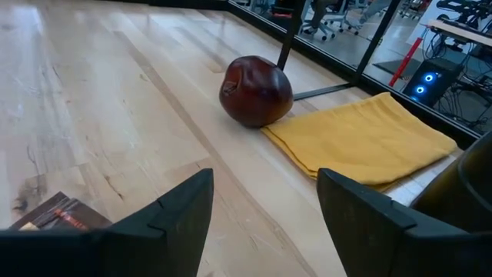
**Question:** What is the camera-relative position of the red ball, in centimeters, with the axes x right, y down, z forward?
**Answer:** (0.9, -3.8, 23.3)

